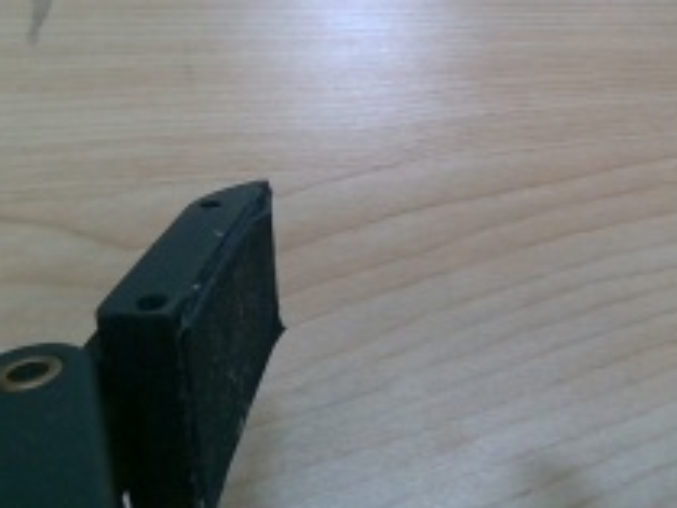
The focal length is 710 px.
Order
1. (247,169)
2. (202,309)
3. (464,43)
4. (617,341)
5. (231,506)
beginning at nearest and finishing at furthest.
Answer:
(202,309), (231,506), (617,341), (247,169), (464,43)

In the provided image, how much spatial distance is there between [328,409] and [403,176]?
0.058 meters

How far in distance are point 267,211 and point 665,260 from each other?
0.097m

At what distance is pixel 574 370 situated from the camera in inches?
5.10

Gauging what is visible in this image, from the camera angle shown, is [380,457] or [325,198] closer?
[380,457]

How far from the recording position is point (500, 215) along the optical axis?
15.1 cm

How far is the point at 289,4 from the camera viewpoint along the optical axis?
19.1cm

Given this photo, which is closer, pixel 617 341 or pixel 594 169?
pixel 617 341

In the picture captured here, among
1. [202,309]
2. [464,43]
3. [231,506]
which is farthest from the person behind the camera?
[464,43]

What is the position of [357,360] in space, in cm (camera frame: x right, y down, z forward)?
(0.4, 1.9, 12.9)

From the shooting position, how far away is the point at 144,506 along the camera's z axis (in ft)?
0.241

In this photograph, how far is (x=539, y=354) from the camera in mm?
131

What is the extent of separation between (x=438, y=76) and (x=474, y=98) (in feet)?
0.038

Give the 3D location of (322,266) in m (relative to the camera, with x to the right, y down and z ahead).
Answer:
(-0.003, 0.002, 0.140)

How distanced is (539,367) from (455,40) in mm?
99

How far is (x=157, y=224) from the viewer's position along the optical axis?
0.144 m

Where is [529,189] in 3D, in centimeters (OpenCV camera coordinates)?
(4.4, -1.5, 15.7)

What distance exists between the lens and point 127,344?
0.227 feet

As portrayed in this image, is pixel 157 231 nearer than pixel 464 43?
Yes

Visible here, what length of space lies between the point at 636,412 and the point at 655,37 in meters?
0.125

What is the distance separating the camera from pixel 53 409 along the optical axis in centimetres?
6.5

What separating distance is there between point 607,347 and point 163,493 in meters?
0.092

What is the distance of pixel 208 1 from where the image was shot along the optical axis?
189mm
